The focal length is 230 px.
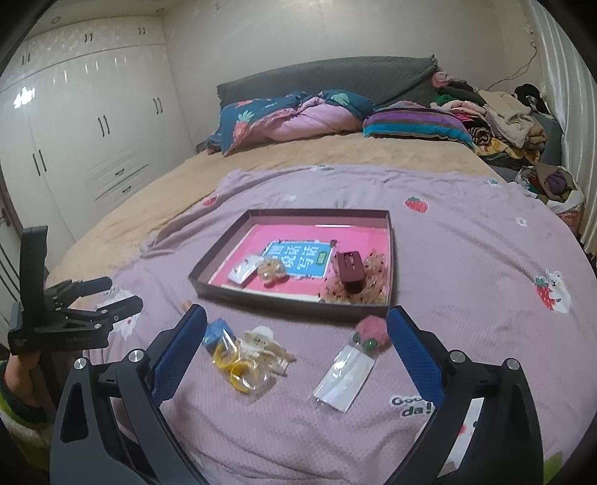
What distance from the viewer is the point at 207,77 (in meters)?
2.004

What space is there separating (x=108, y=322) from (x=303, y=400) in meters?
0.205

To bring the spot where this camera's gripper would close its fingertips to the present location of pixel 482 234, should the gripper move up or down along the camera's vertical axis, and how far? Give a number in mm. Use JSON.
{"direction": "up", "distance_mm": 57}

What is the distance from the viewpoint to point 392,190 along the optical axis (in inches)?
21.33

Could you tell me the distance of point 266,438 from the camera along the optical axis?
0.170 metres

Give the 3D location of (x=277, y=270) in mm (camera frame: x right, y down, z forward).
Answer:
(-29, 39, 352)

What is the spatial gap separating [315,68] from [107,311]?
225.2cm

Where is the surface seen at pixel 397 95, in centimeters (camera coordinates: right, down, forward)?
(86.6, -128.6, 152.4)

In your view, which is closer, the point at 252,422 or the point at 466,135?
the point at 252,422

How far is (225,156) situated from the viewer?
4.458 ft

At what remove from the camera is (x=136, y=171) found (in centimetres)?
193.8

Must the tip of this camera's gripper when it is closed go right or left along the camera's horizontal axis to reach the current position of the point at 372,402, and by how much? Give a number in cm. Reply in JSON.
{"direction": "right", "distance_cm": 7.7}

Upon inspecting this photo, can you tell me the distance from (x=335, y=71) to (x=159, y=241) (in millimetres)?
2004

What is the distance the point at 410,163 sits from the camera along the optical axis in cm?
70.9

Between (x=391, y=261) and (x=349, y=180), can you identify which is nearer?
(x=391, y=261)

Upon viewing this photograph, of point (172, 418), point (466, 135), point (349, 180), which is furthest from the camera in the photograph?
point (466, 135)

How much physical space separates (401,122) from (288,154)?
0.627 meters

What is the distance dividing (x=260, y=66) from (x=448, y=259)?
8.201 feet

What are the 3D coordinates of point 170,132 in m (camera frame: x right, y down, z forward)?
(-1.551, -1.384, 2.262)

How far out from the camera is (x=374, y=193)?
1.771ft

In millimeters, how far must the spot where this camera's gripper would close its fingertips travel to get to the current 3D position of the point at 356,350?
147

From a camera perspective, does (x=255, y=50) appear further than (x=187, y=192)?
Yes

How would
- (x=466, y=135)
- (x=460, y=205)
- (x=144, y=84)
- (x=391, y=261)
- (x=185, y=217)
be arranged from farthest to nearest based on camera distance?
1. (x=144, y=84)
2. (x=466, y=135)
3. (x=185, y=217)
4. (x=460, y=205)
5. (x=391, y=261)

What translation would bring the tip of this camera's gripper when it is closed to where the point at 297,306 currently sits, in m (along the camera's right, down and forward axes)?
(0.000, 0.040, 0.152)

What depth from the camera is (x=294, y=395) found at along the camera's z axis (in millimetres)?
208

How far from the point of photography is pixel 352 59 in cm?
154.1

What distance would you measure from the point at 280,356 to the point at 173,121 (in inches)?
119.61
